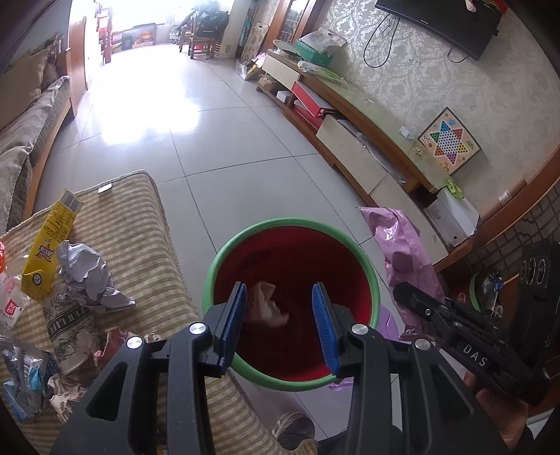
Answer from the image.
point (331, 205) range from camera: 103.5 cm.
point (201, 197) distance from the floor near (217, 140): 41.9 cm.
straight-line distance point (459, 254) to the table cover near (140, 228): 107.6 cm.
